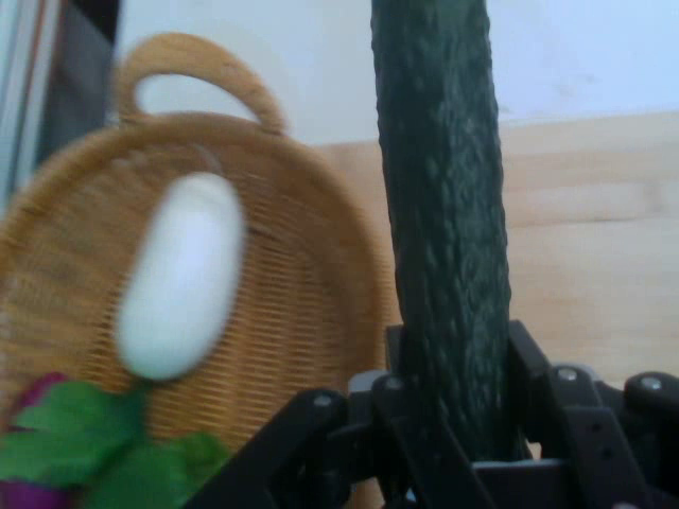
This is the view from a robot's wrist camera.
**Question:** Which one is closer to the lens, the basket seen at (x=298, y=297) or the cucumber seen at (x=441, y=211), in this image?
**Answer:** cucumber

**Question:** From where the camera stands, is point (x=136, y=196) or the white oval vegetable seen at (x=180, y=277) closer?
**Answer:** white oval vegetable seen at (x=180, y=277)

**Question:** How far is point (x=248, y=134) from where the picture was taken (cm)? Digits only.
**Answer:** 38

